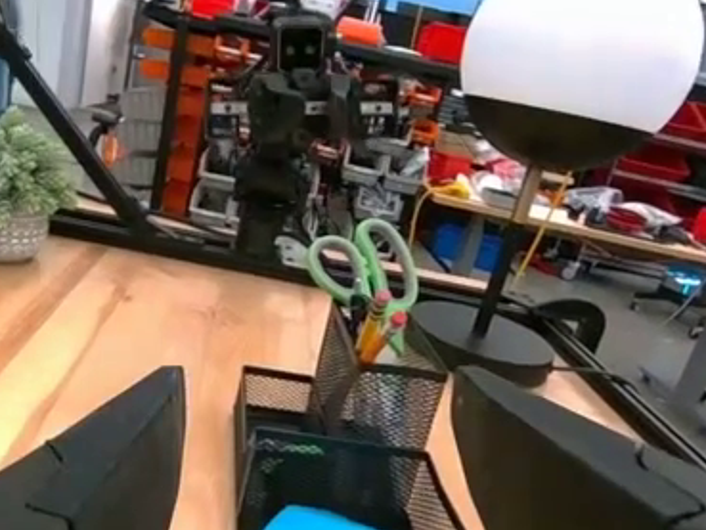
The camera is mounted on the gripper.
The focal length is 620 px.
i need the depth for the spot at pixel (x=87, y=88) 5249 mm
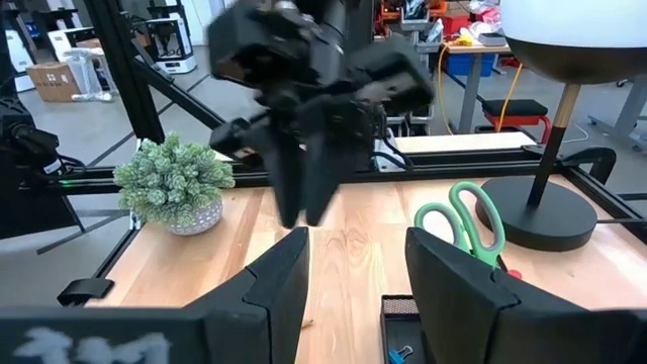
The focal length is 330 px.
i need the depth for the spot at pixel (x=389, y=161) 603 mm
